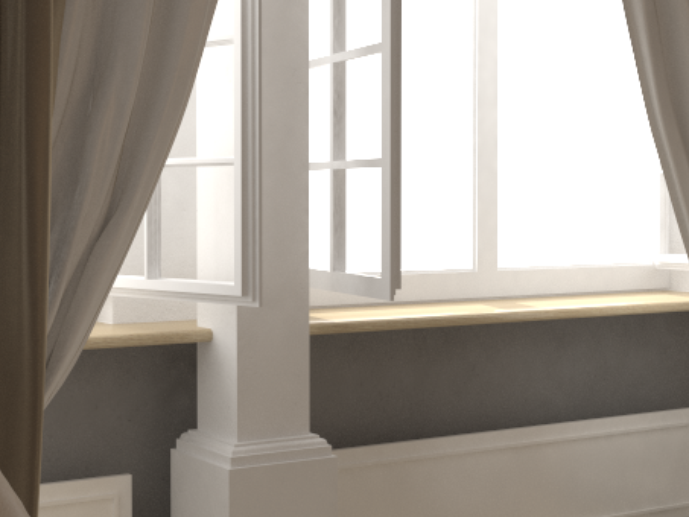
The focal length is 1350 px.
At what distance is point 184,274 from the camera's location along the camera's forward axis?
3471mm

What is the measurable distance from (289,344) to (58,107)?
97 centimetres

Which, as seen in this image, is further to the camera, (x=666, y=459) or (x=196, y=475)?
(x=666, y=459)

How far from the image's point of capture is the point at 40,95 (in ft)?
7.77

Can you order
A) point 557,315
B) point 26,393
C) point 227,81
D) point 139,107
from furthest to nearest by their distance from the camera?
point 557,315, point 227,81, point 139,107, point 26,393

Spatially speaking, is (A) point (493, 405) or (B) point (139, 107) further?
(A) point (493, 405)

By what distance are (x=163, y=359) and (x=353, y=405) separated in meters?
0.61

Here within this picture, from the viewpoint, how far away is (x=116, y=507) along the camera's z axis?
3262 mm

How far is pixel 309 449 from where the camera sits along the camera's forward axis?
3.22m

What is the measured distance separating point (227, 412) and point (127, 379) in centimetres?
34

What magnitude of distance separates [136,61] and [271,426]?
1.04m

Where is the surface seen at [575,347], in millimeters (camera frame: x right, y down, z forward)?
(718, 277, 4240)

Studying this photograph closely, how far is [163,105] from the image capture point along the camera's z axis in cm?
262

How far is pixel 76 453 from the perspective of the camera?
3.33 meters

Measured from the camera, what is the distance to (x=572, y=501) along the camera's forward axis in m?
4.10

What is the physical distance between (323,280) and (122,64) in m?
1.10

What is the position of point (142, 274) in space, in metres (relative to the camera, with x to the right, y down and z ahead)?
(-0.51, 0.04, 3.40)

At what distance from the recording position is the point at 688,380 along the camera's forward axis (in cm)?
452

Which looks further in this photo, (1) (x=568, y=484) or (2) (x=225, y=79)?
(1) (x=568, y=484)

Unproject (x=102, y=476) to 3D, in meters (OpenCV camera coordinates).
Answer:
(-0.59, 0.53, 3.26)

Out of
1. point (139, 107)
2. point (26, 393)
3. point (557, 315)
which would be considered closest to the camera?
point (26, 393)

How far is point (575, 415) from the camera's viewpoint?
13.9 ft

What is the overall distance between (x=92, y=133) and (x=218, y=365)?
34.2 inches
